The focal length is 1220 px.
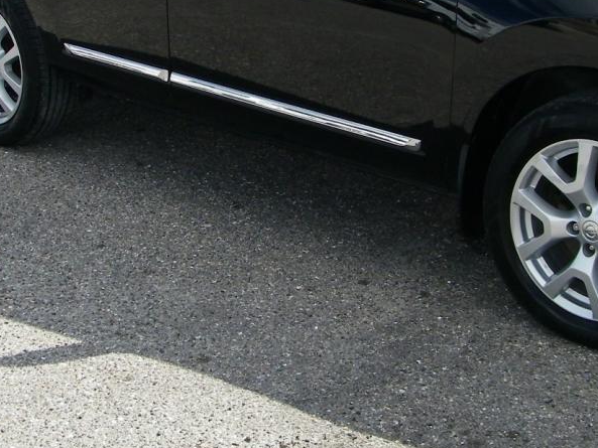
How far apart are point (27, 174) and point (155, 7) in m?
1.03

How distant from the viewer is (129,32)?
184 inches

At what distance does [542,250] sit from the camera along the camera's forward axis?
3.66 metres

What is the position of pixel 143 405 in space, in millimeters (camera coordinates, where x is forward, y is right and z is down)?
(3442, -430, 503)

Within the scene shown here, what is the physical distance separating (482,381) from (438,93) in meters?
0.90

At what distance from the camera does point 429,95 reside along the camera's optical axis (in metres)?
3.79

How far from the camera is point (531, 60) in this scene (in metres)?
3.52

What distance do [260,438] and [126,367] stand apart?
1.81 feet

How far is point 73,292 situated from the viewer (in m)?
4.10

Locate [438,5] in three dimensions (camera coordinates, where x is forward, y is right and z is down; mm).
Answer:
(3685, 426, -670)

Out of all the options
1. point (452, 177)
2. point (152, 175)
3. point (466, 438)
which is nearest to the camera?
point (466, 438)

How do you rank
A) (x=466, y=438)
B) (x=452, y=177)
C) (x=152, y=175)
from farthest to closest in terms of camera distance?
1. (x=152, y=175)
2. (x=452, y=177)
3. (x=466, y=438)

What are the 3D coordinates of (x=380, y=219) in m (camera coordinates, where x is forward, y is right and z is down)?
(4.64, 0.31, -0.02)

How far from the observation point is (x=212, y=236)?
177 inches

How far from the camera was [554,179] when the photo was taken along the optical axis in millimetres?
3551

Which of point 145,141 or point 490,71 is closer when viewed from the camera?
point 490,71

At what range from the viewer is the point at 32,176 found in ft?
16.7

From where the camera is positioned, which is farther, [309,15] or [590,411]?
[309,15]

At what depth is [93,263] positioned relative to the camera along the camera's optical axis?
4304 millimetres

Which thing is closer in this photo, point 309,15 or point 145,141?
point 309,15

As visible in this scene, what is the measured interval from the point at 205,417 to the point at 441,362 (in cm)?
72

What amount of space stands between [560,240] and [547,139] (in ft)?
1.04

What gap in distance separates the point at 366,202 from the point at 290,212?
314mm
